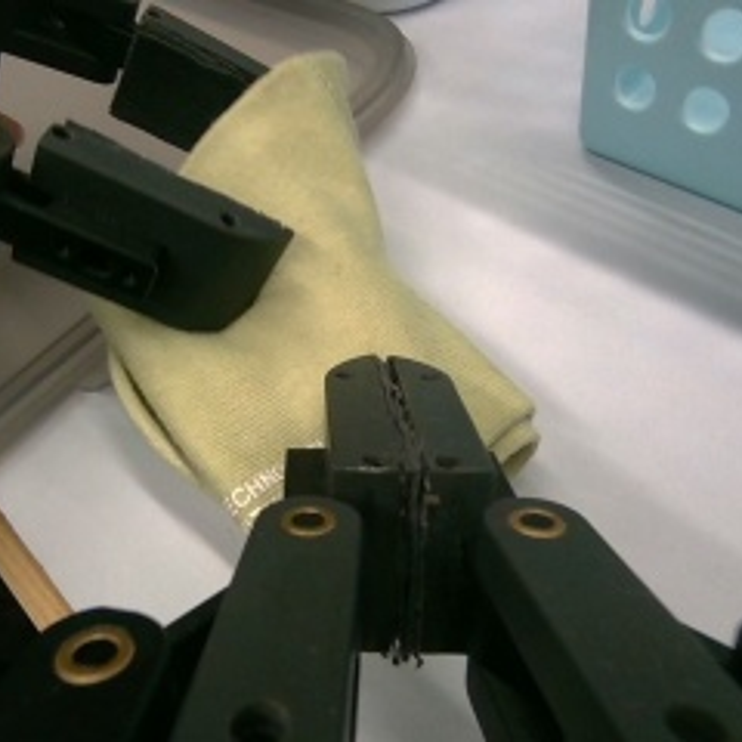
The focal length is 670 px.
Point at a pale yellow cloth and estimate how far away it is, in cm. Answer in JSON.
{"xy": [221, 391], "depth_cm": 10.2}
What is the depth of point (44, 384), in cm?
14.8
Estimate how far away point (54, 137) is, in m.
0.09
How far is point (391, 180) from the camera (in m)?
0.17
